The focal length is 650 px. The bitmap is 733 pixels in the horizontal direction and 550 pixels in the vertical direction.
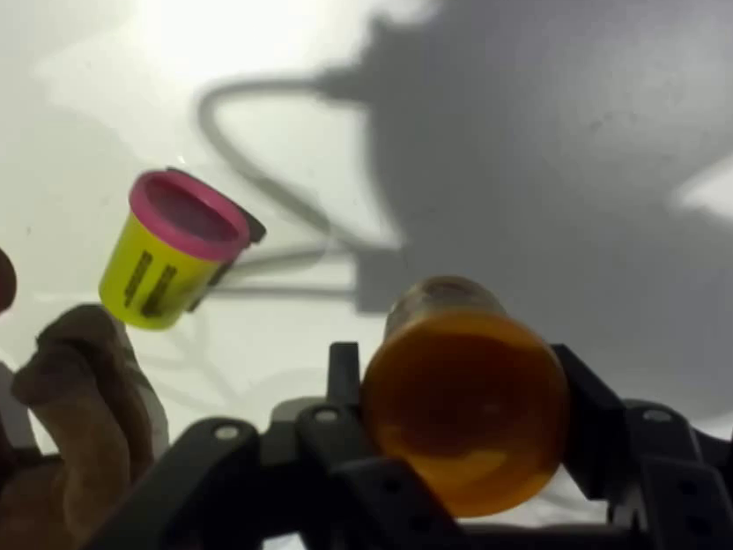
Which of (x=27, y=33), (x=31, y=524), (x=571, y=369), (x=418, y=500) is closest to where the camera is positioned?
(x=418, y=500)

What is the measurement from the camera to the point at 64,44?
26.3 cm

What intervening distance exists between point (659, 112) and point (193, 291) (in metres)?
0.211

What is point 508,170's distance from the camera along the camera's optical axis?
0.951ft

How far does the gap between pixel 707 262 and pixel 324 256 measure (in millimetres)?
178

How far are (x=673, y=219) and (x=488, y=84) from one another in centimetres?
10.6

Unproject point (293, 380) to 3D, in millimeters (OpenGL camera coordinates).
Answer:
(-37, -54, -327)

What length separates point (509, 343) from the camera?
146 millimetres

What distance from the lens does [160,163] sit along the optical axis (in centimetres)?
28.4

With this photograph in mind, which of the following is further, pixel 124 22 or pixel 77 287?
pixel 77 287

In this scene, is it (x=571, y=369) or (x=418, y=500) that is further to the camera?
(x=571, y=369)

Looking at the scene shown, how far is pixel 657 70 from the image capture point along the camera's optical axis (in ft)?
0.905

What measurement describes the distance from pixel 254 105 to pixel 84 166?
81 millimetres

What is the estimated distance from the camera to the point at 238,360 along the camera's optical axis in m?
0.322

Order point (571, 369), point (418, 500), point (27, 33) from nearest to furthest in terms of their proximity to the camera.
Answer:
1. point (418, 500)
2. point (571, 369)
3. point (27, 33)

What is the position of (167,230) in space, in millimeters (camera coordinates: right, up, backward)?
(-76, 17, -245)

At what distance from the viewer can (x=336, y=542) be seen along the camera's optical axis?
4.04 inches

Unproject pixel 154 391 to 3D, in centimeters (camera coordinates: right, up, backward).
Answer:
(-11.0, -6.0, -32.8)

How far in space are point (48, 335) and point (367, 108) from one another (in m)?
0.175

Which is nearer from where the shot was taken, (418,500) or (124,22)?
(418,500)

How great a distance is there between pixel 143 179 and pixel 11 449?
170mm

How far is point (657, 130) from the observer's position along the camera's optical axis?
0.935ft

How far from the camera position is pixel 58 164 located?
0.282m
